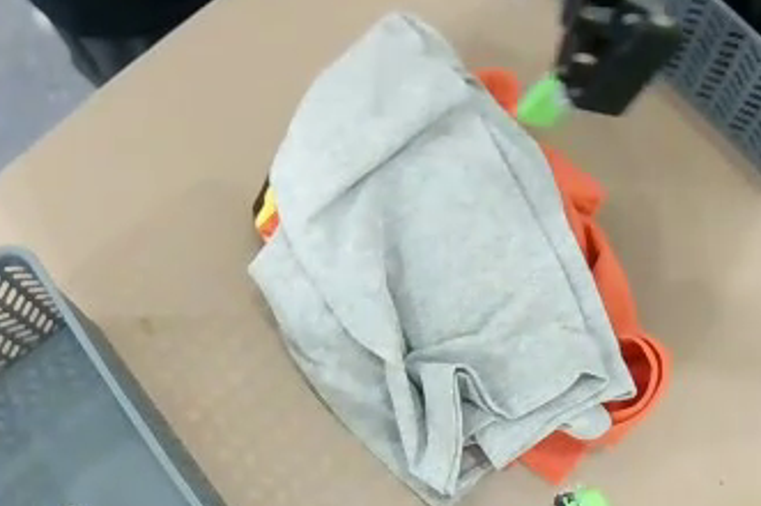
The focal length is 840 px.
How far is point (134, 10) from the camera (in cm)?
79.5
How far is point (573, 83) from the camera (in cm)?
36.4
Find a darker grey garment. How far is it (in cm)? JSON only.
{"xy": [421, 274], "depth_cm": 49.7}
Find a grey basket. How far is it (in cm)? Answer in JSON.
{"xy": [727, 70], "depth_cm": 51.7}
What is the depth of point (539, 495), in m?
0.525
